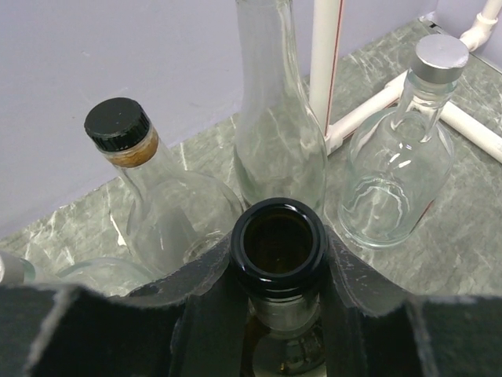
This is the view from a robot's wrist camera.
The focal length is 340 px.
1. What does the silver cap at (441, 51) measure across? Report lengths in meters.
0.030 m
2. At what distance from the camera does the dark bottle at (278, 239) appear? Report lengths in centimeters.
13.0 cm
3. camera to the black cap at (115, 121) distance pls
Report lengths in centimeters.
16.2 cm
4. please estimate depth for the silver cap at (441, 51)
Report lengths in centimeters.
20.7 cm
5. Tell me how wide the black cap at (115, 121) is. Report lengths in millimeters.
27 mm
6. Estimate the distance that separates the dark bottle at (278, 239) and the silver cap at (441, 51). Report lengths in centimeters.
16.1 cm
